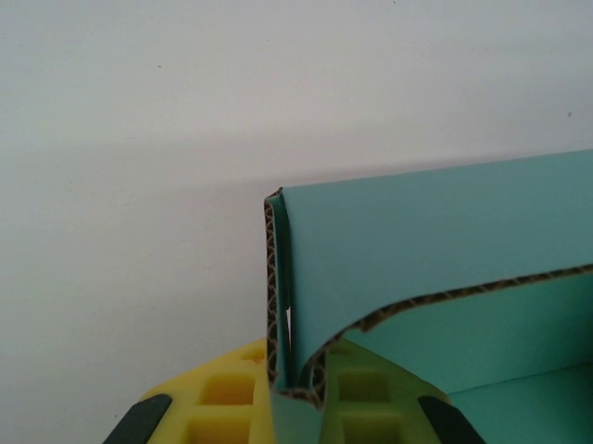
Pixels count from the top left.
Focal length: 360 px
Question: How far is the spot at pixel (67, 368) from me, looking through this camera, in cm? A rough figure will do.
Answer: about 14 centimeters

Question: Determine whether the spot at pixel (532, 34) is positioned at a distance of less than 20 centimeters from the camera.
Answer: no

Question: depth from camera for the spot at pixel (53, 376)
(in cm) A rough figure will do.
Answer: about 14 centimeters

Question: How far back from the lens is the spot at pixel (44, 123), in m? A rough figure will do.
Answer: about 0.21 meters

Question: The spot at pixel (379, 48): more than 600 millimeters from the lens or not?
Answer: no

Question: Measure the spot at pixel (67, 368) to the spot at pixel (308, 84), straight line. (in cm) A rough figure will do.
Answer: about 20 centimeters

